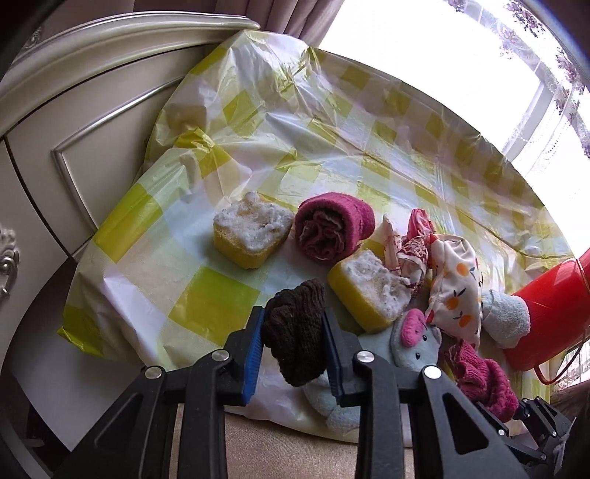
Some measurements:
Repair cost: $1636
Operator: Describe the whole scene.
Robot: Yellow and white sponges, rolled or crumpled fabrics and a grey item with a pink round patch lie on a yellow and white checkered plastic cover. A black gripper reaches in from the bottom, and a red object sits at the right. Cream furniture is on the left, and a bright window is at the top right.
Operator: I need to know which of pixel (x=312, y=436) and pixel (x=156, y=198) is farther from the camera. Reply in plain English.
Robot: As for pixel (x=312, y=436) and pixel (x=156, y=198), the farther away is pixel (x=156, y=198).
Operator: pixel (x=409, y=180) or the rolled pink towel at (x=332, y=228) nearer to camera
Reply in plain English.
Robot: Between pixel (x=409, y=180) and the rolled pink towel at (x=332, y=228), the one closer to the camera is the rolled pink towel at (x=332, y=228).
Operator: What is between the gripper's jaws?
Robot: A dark brown fabric bundle
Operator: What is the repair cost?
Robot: The repair cost is $1636.
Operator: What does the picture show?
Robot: A black gripper holds a dark bundle in front of sponges and assorted cloth items on a checkered plastic cover.
